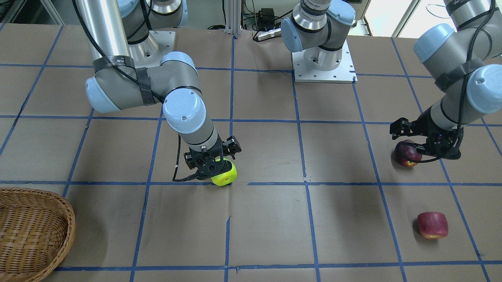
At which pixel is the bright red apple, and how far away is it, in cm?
(430, 225), 75.6 cm
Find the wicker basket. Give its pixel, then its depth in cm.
(37, 227), 74.3 cm
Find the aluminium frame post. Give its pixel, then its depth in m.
(233, 7), 1.088 m
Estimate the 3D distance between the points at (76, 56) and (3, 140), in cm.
40.7
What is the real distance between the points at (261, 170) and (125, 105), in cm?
45.7
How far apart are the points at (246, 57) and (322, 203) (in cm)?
66.2
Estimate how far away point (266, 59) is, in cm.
112.1
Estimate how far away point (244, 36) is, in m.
1.189
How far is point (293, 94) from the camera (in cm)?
104.3
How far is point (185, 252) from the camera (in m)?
0.746
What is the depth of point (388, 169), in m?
0.901
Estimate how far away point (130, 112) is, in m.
0.965
